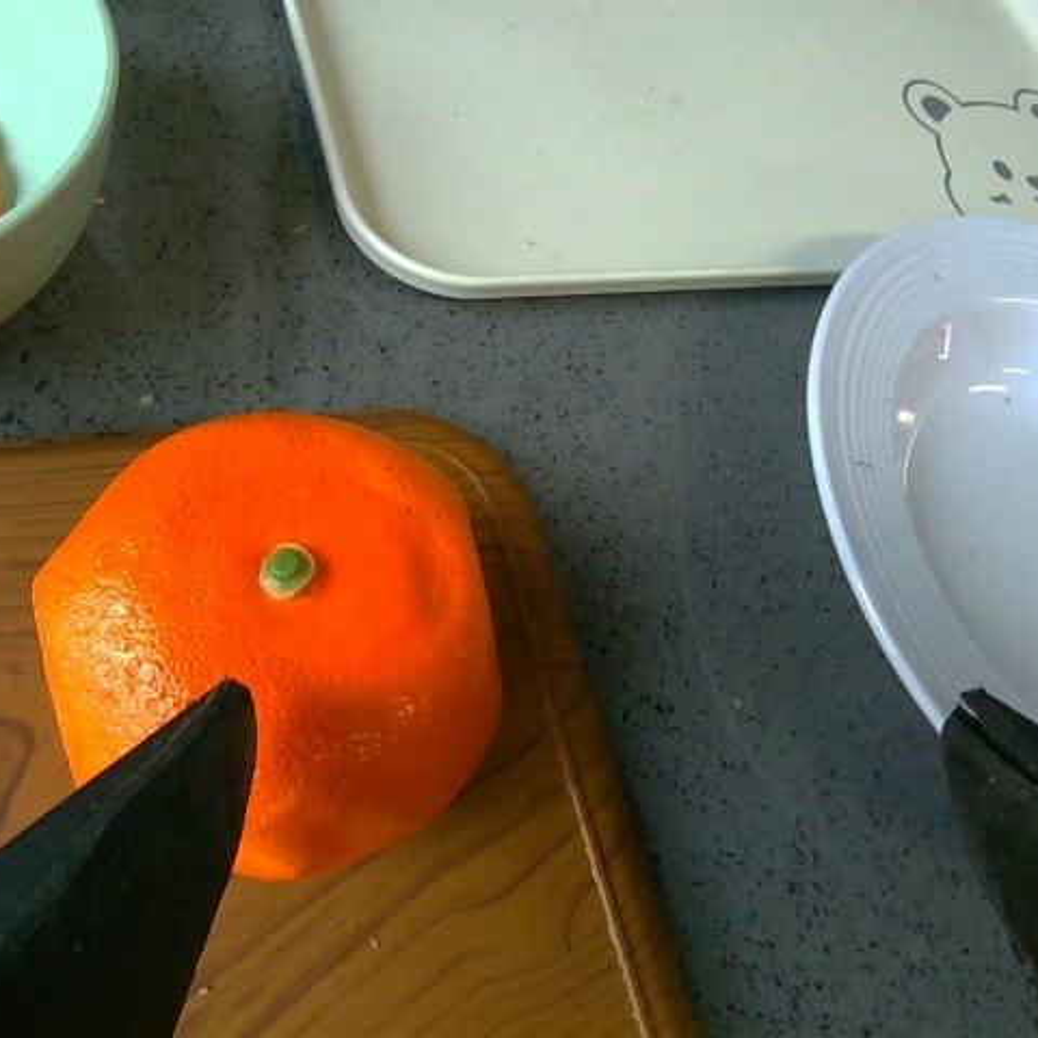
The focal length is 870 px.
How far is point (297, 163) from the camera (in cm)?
24.7
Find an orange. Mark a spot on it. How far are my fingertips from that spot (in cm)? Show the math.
Where the fingertips would meet: pixel (593, 713), depth ≈ 10.2 cm
Orange: pixel (368, 664), depth ≈ 12.4 cm
Forward = object depth - fingertip depth = 12.4 - 10.2 = 2.2 cm
Right of the fingertips ≈ -3.0 cm
Down from the fingertips ≈ -0.2 cm
Distance = √(forward² + right² + down²) = √(2.2² + (-3.0)² + (-0.2)²) = 3.7 cm
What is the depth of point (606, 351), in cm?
25.0
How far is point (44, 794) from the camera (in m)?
0.152
